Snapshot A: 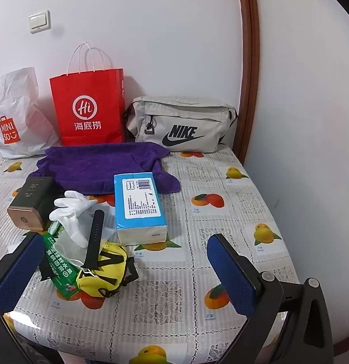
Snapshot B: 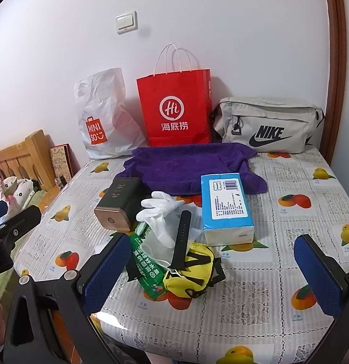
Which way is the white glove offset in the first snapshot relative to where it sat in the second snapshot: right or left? left
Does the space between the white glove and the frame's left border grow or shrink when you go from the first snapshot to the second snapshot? grow
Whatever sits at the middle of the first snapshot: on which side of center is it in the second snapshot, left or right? right
